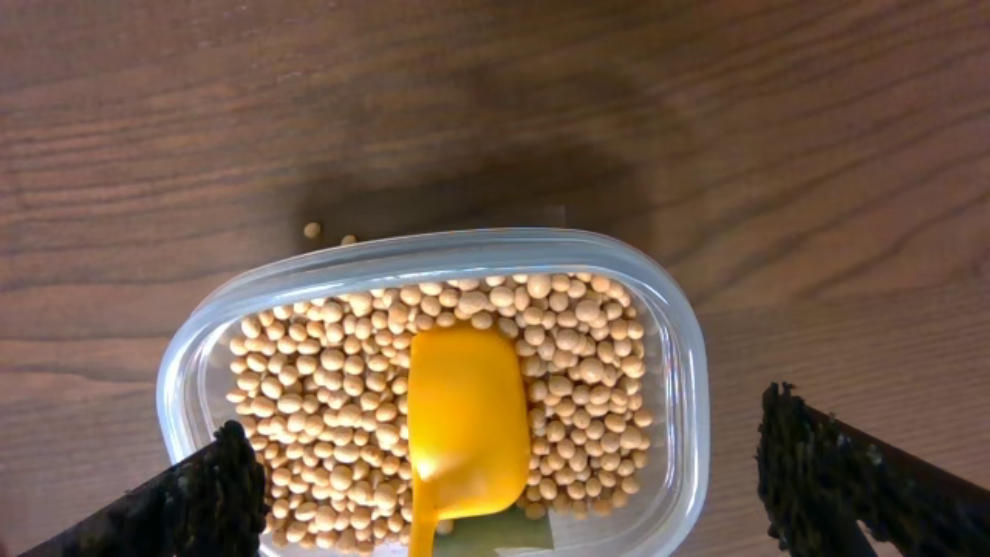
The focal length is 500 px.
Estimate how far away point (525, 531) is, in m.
0.175
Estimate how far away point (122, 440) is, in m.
0.228
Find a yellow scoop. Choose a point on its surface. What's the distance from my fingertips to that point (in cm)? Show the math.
Where the fingertips would meet: pixel (489, 460), depth ≈ 9.5 cm
Yellow scoop: pixel (469, 426), depth ≈ 15.1 cm
Forward = object depth − fingertip depth = 15.1 − 9.5 = 5.6 cm
Right of the fingertips ≈ -0.6 cm
Down from the fingertips ≈ 1.1 cm
Distance = √(forward² + right² + down²) = √(5.6² + (-0.6)² + 1.1²) = 5.7 cm
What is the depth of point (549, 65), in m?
0.192
